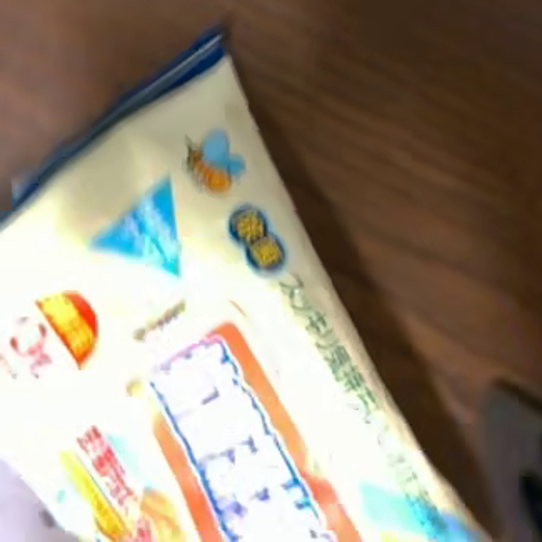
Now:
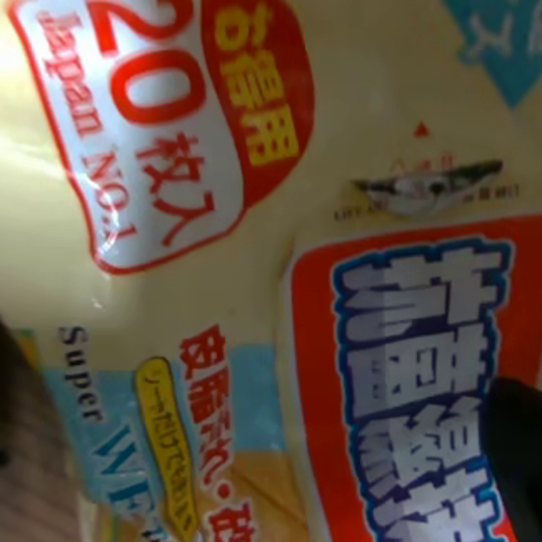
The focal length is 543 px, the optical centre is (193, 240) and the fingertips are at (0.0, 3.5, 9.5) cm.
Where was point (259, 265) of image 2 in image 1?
[108, 398]
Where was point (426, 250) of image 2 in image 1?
[183, 353]
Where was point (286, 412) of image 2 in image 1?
[157, 466]
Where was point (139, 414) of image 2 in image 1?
[68, 479]
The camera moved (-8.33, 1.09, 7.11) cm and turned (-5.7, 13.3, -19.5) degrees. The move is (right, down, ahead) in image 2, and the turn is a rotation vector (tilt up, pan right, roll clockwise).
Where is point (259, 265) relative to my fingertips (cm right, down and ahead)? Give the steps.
In image 1: (108, 398)
Lens distortion: small
Without the rotation = (108, 398) rotated by (5.7, -13.3, 19.5) degrees = (-66, 290)
Disparity in x = -66 - 259 = -325 px
Pixels from centre = -66 - 193 = -259 px
Depth = (focal length * move right - pixels from centre * move ahead) / disparity = (543 * (-8.33) - (-259) * 7.11) / (-325) = (-4523.19 - (-1841.49)) / (-325) = -2681.7 / (-325) = 8.3 cm
Right of the camera = (x - centre x) * depth / focal length = (259 - 193) * 8.3 / 543 = 1.0 cm
Down from the camera = (y - centre y) * depth / focal length = (265 - 240) * 8.3 / 543 = 0.4 cm
Offset = (right, down, depth) - fingertips = (1.0, 0.4, 8.3) - (0.0, 3.5, 9.5) = (1.0, -3.1, -1.2) cm
If I closed now, would that point be between the fingertips? no
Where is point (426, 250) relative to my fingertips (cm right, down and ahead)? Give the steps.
In image 1: (183, 353)
Lens distortion: small
Without the rotation = (183, 353) rotated by (5.7, -13.3, 19.5) degrees = (28, 270)
Disparity in x = 28 - 426 = -398 px
Pixels from centre = 28 - 193 = -165 px
Depth = (focal length * move right - pixels from centre * move ahead) / disparity = (543 * (-8.33) - (-165) * 7.11) / (-398) = (-4523.19 - (-1173.15)) / (-398) = -3350.04 / (-398) = 8.4 cm
Right of the camera = (x - centre x) * depth / focal length = (426 - 193) * 8.4 / 543 = 3.6 cm
Down from the camera = (y - centre y) * depth / focal length = (250 - 240) * 8.4 / 543 = 0.2 cm
Offset = (right, down, depth) - fingertips = (3.6, 0.2, 8.4) - (0.0, 3.5, 9.5) = (3.6, -3.3, -1.1) cm
If I closed now, would that point be between the fingertips? no
